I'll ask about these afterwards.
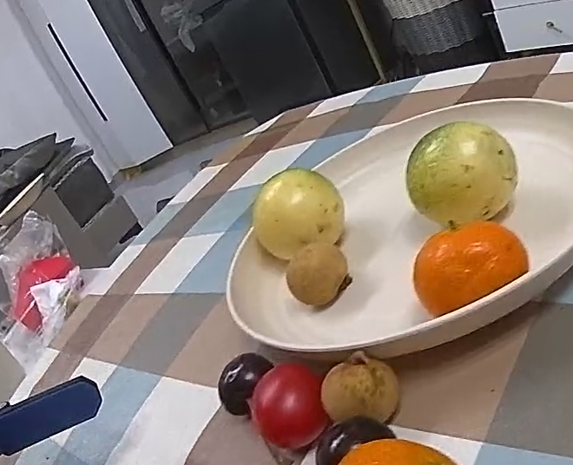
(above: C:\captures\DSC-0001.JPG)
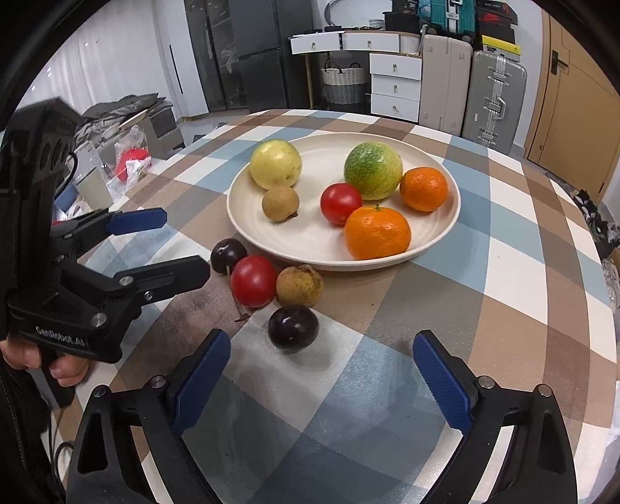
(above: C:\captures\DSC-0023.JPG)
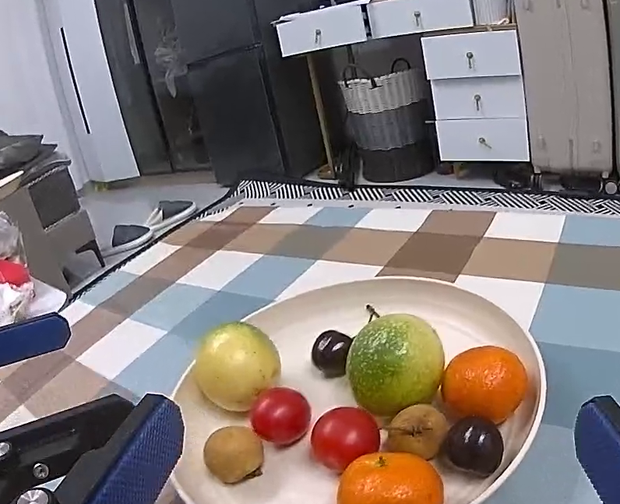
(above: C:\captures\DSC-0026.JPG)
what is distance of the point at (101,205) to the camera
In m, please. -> About 2.94 meters
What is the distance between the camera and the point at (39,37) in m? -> About 2.86 meters
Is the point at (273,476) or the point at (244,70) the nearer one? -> The point at (273,476)
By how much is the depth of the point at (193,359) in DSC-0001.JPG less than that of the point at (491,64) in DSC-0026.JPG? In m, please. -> 1.14 meters
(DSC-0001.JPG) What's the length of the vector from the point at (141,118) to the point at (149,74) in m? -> About 0.37 meters
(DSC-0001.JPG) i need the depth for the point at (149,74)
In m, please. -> About 2.87 meters
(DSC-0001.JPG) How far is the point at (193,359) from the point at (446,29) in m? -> About 1.72 meters
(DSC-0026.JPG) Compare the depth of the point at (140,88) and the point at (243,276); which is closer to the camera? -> The point at (243,276)
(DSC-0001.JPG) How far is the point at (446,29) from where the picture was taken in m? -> About 1.71 meters
